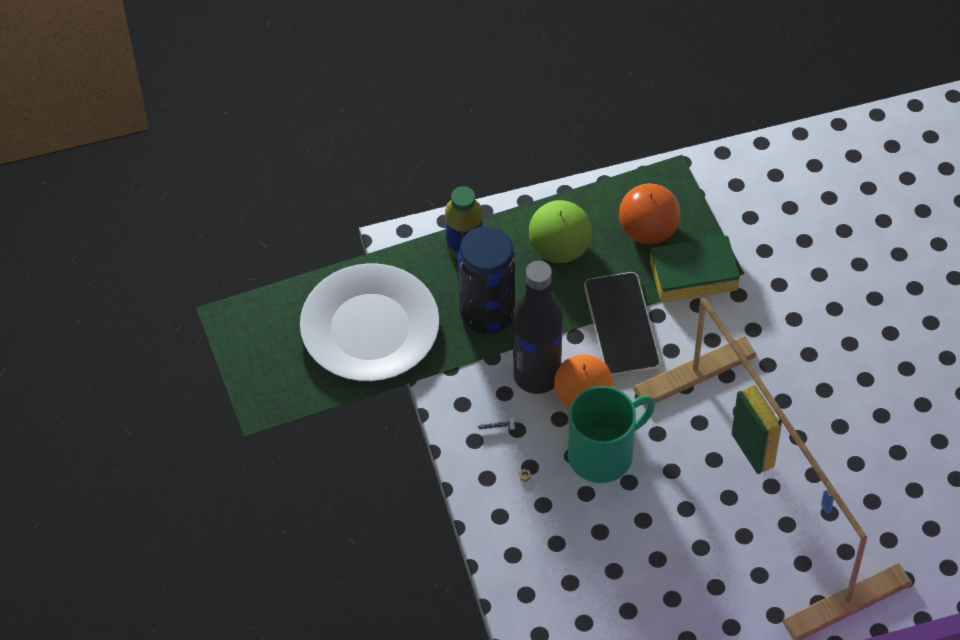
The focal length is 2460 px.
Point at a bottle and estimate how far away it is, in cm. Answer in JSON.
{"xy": [461, 218], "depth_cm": 311.0}
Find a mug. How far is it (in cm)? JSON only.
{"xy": [604, 432], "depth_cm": 303.6}
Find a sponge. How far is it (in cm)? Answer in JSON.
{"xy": [756, 429], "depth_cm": 288.5}
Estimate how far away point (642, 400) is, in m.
2.97
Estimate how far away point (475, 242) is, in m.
3.02
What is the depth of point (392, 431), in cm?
399.0
